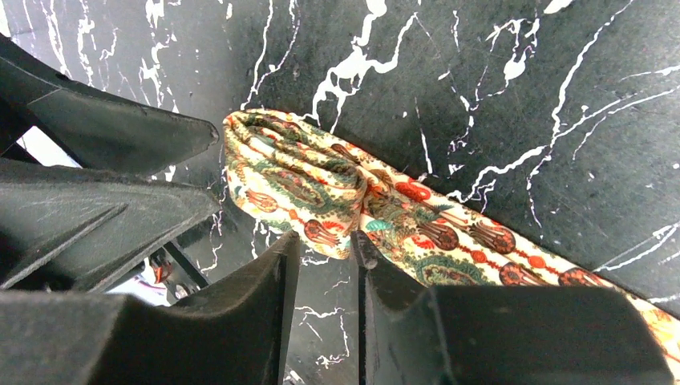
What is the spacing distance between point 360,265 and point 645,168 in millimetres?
91

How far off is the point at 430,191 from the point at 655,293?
0.082 metres

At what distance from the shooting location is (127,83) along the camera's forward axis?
0.868ft

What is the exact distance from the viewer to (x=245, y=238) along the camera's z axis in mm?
254

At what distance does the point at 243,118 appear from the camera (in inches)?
6.82

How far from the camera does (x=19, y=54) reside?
17.0cm

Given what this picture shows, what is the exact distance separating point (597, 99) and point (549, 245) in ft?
0.177

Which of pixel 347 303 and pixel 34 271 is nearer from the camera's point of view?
pixel 34 271

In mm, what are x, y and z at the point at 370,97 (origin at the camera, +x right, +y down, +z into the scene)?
(13, -42, 148)

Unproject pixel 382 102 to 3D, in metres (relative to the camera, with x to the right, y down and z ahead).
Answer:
(0.018, -0.039, 0.146)

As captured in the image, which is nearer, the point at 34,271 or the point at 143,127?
the point at 34,271

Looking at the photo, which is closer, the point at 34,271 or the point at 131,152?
the point at 34,271

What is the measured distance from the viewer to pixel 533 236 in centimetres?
13.2

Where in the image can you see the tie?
(321, 184)

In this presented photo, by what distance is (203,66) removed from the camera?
0.672 ft

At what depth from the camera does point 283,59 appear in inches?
6.60

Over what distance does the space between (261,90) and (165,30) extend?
3.31 inches

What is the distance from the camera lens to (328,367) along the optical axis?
0.854ft
